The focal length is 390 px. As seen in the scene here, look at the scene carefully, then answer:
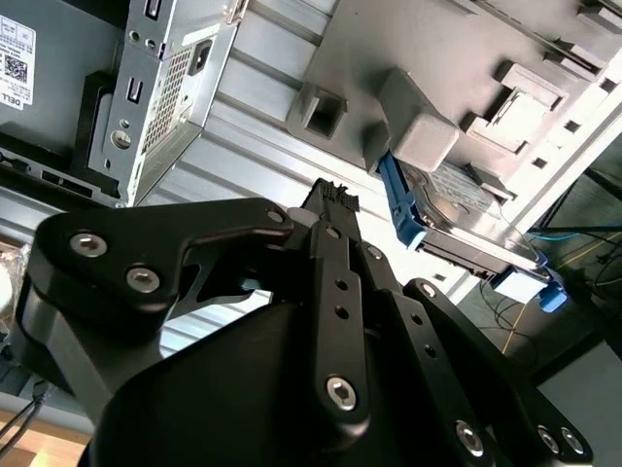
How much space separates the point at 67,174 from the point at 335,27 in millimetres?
226

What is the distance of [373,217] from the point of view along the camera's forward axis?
1.332 feet

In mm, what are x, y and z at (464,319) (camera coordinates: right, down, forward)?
(46, 26, 113)

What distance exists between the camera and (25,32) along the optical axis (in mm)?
176

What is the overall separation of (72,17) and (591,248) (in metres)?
1.660

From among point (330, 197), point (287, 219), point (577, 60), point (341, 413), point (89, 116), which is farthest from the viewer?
point (577, 60)

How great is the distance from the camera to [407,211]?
0.768ft

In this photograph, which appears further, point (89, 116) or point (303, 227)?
point (89, 116)

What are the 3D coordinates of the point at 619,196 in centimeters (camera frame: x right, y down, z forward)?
(87.6, -10.1, 107.3)

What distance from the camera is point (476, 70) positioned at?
31.7 centimetres

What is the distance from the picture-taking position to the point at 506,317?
1582mm

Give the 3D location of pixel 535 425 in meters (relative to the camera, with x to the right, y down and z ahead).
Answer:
(0.048, 0.041, 0.081)

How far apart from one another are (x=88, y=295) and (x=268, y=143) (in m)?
0.315

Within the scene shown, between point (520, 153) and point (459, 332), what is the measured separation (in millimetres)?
295

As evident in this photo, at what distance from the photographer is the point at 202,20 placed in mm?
202

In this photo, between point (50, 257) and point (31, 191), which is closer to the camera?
point (50, 257)

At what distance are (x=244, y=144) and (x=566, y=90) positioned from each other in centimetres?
28.4

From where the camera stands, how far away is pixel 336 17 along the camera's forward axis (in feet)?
0.991

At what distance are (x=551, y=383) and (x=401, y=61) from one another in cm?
193.1

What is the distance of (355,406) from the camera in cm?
6.3

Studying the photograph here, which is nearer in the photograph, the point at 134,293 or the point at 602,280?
the point at 134,293

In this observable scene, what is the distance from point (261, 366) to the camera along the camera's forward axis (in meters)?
0.071

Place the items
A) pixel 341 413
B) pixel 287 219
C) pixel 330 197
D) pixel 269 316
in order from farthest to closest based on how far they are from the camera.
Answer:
pixel 330 197 > pixel 287 219 > pixel 269 316 > pixel 341 413
